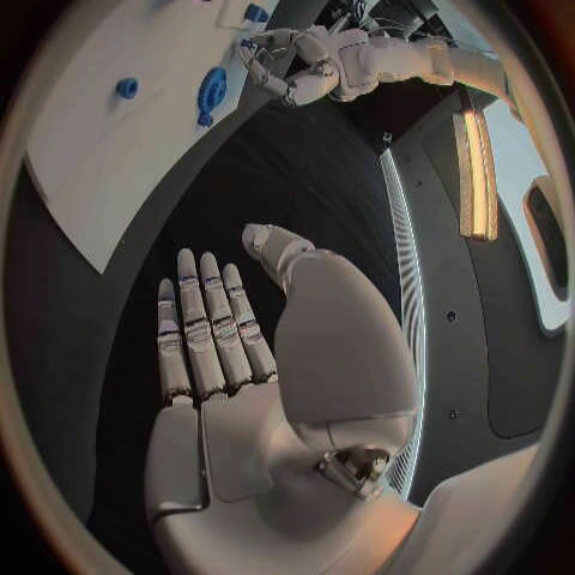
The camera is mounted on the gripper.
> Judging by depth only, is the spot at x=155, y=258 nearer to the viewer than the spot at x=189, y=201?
yep
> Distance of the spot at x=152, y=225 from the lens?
About 0.215m.
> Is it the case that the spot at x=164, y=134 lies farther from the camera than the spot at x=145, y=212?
nope
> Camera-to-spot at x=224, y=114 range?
That's 0.255m.
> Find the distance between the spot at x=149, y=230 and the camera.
It's 0.209m away.
